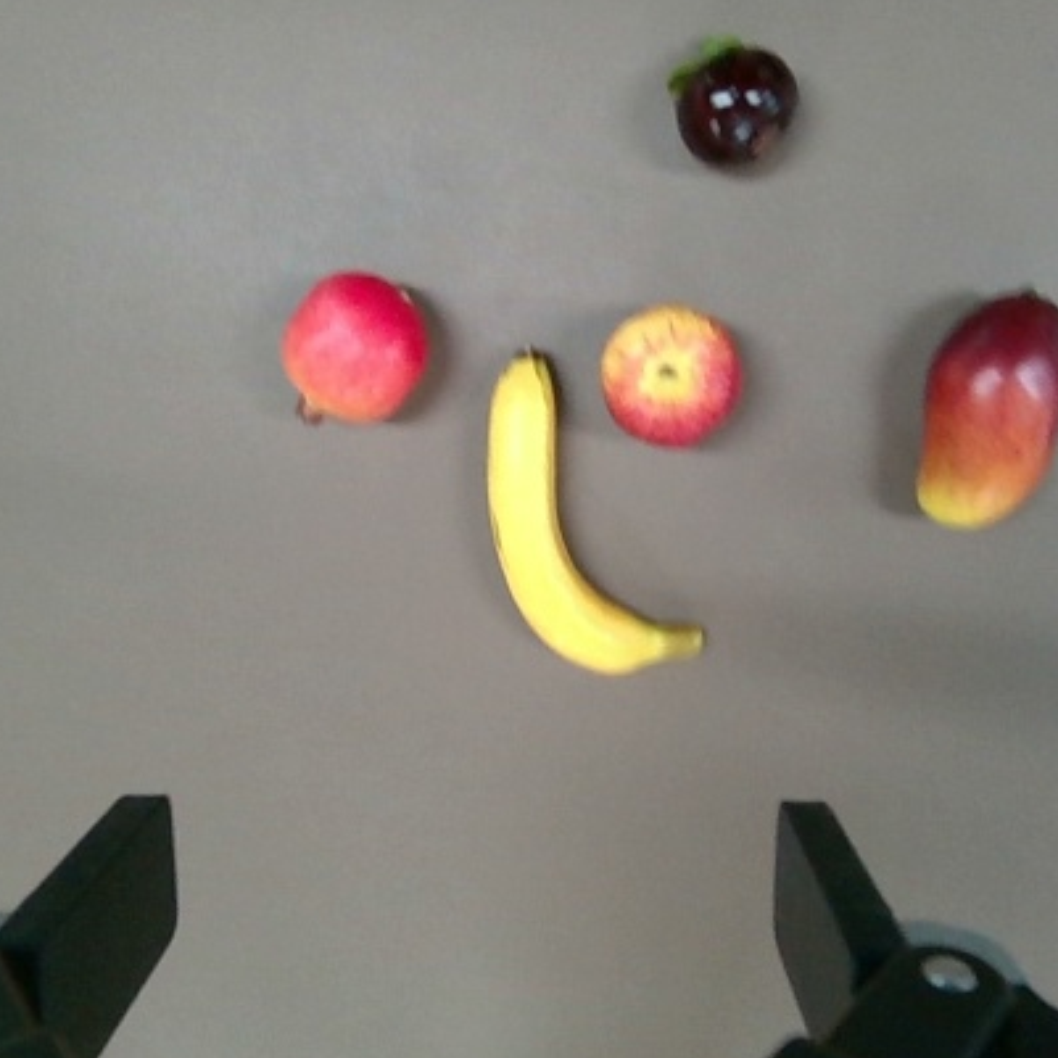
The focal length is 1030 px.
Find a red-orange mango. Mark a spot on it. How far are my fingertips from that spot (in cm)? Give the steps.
Where the fingertips would meet: at (474, 854), depth ≈ 16.4 cm
Red-orange mango: at (995, 407), depth ≈ 49.6 cm
Ahead = object depth - fingertip depth = 49.6 - 16.4 = 33.2 cm
Right of the fingertips ≈ 23.3 cm
Down from the fingertips ≈ -9.2 cm
Straight-line distance = √(ahead² + right² + down²) = √(33.2² + 23.3² + (-9.2)²) = 41.6 cm
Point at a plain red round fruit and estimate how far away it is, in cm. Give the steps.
Pixel: (357, 344)
Edges: (280, 348), (431, 348)
Span in the image = 431 - 280 = 151 px
True span ≈ 7.8 cm
Depth = focal length × true span / span in the image = 1030 × 7.8 / 151 = 53.2 cm
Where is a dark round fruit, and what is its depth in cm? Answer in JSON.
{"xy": [734, 106], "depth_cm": 50.0}
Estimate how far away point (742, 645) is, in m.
0.585
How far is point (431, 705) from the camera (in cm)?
61.3
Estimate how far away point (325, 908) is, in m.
0.637
